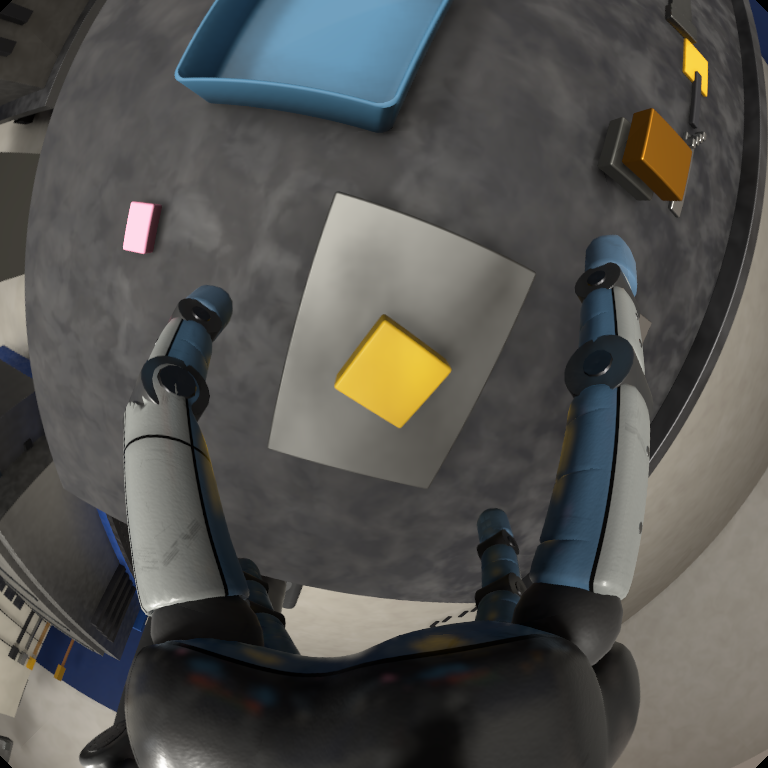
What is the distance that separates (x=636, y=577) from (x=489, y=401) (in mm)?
4490

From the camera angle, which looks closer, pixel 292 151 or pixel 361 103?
pixel 361 103

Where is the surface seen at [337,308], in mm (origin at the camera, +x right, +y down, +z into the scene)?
(-27, -44, 182)

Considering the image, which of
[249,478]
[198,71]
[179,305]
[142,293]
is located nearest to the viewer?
[179,305]

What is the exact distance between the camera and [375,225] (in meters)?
0.16

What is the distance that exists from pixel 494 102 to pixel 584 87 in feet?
0.30

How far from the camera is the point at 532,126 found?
0.16 m

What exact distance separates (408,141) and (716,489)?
14.005 ft

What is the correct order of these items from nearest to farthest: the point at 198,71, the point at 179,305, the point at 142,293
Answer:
the point at 179,305 → the point at 198,71 → the point at 142,293

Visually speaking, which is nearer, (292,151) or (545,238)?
(292,151)

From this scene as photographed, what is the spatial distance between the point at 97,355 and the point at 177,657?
0.32 metres

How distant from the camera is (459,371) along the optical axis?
0.666ft

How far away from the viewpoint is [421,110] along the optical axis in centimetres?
15.9

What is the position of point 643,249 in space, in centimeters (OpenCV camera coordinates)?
(22.6, -11.7, 19.9)

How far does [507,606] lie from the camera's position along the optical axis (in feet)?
0.30

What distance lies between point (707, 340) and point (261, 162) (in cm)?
44.4

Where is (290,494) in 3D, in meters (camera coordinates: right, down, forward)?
(-0.091, 0.107, 0.291)

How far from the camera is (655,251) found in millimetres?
199

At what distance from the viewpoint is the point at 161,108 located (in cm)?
13.7

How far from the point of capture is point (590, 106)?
148 millimetres

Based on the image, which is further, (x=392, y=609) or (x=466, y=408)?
(x=392, y=609)

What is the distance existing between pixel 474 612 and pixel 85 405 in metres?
3.13

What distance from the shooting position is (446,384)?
0.21 metres
